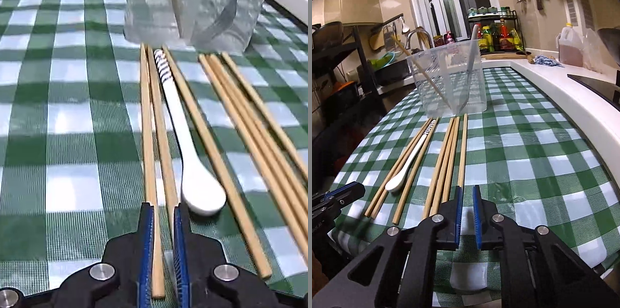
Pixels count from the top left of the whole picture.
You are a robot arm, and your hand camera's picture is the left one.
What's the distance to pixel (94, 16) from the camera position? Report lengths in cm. About 33.3 centimeters.
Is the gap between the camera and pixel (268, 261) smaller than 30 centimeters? Yes.
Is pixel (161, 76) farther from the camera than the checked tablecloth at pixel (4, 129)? Yes.
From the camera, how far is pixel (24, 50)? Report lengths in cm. About 26.0 centimeters.
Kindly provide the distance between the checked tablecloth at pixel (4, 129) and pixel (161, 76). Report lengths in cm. About 13.5 centimeters.
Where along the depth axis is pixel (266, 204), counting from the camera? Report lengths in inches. About 7.0 inches.
